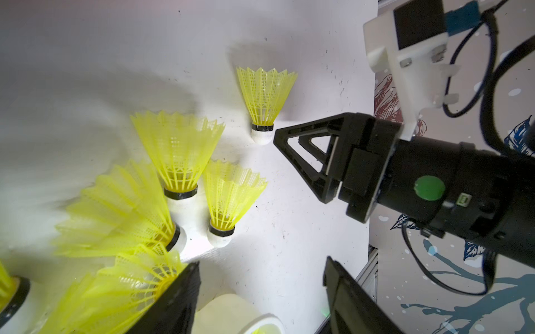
Input: Please report the distance between the fingertips and the shuttlecock at (266,87).
Output: 15 centimeters
